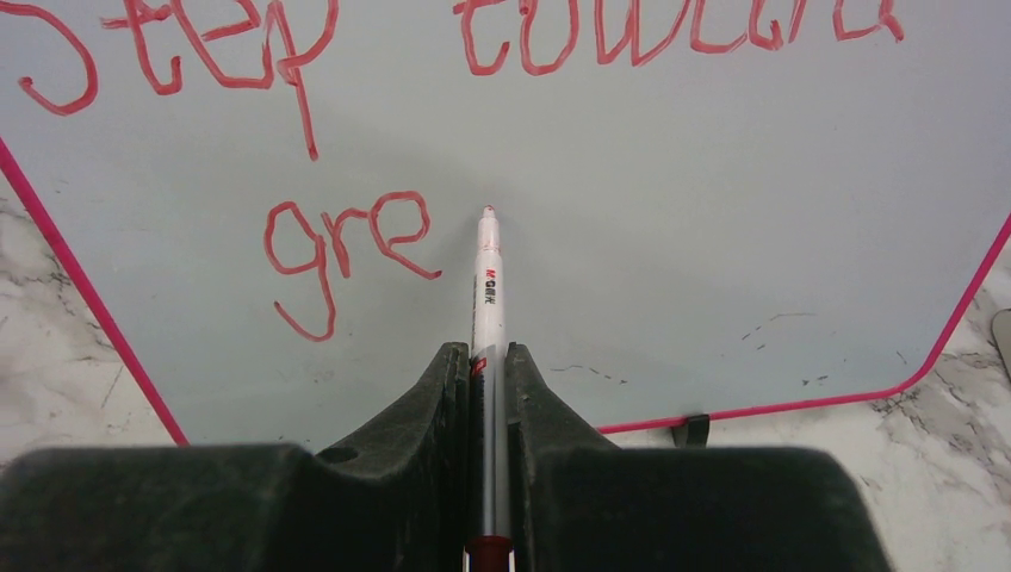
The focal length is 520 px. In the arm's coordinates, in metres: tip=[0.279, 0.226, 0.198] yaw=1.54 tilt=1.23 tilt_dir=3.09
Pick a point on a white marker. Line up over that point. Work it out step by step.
White marker: at (487, 287)
Going straight down, the gripper lands at: (484, 423)
Gap right in the picture ~ -0.001 m
Gap up in the picture ~ 0.023 m
Picture right, in the arm's axes = (cos(yaw), sin(yaw)) = (cos(1.54), sin(1.54)) = (0.031, 1.000)
Picture up, in the arm's axes = (-sin(yaw), cos(yaw)) = (-1.000, 0.031)
Move = gap right * picture right + gap up * picture up = -0.001 * (0.031, 1.000) + 0.023 * (-1.000, 0.031) = (-0.023, 0.000) m
Target = tip + move = (0.279, 0.226) + (-0.023, 0.000) = (0.256, 0.226) m
Distance to move = sqrt((-0.023)**2 + 0.000**2) = 0.023 m
Lined up before moving (within 0.02 m)? 0.023 >= 0.02, so no
